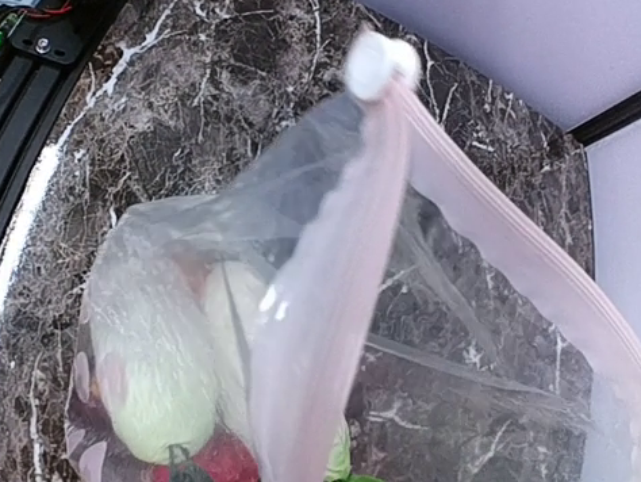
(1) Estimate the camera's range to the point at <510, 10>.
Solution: 55.0 centimeters.
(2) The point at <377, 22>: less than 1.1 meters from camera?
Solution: Yes.
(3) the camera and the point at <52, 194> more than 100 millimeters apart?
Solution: Yes.
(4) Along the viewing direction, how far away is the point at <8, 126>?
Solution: 32.0 centimeters.
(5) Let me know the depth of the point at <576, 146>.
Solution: 68.5 centimeters.
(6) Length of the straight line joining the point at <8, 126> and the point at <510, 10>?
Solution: 61.6 centimeters.
